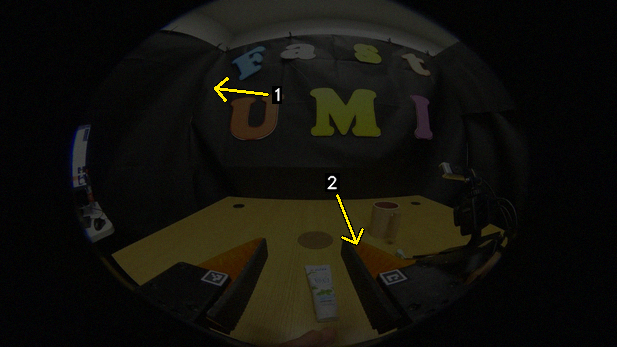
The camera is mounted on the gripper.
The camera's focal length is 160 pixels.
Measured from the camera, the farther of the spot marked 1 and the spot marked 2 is the spot marked 1.
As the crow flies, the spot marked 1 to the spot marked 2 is ninety-five centimetres.
